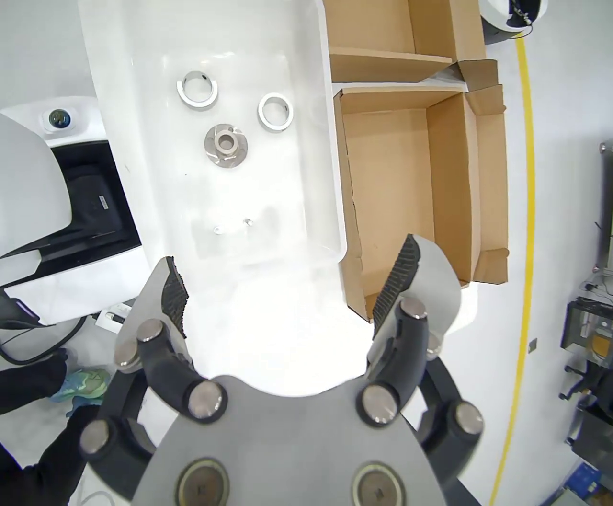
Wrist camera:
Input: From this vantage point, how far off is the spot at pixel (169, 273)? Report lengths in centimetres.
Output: The camera sees the spot at pixel (169, 273) at a depth of 10.4 centimetres.
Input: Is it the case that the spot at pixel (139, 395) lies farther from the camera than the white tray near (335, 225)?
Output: nope
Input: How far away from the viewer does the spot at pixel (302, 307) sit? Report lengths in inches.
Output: The spot at pixel (302, 307) sits 15.2 inches from the camera.
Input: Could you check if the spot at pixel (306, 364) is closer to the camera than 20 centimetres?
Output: nope
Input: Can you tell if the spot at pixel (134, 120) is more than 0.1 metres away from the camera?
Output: yep
